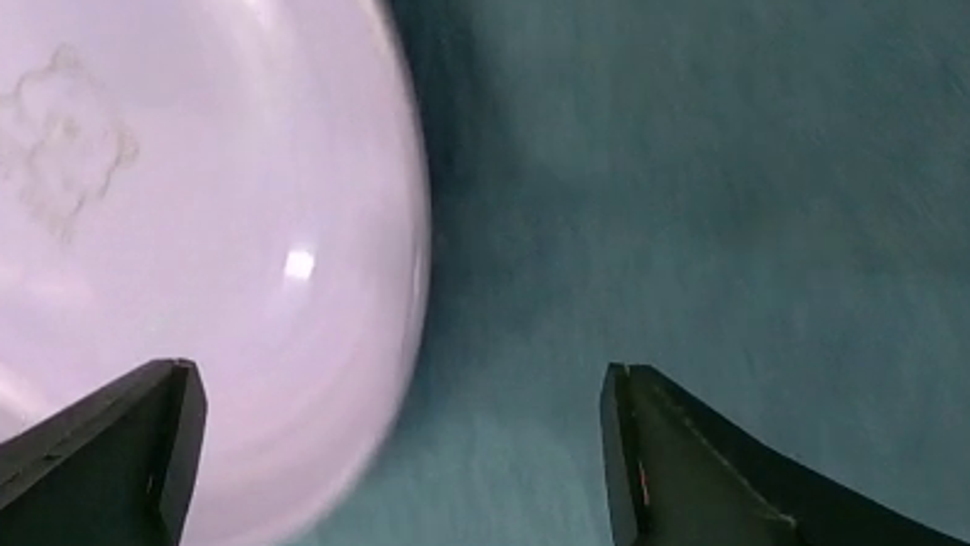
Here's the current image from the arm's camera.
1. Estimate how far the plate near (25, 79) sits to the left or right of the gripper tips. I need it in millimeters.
Roughly 84 mm left for the plate near (25, 79).
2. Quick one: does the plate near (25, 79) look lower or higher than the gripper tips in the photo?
The plate near (25, 79) is higher in the photo.
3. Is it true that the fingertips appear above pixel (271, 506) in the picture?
Yes.
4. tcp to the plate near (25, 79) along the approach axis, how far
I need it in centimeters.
8.2 cm more.
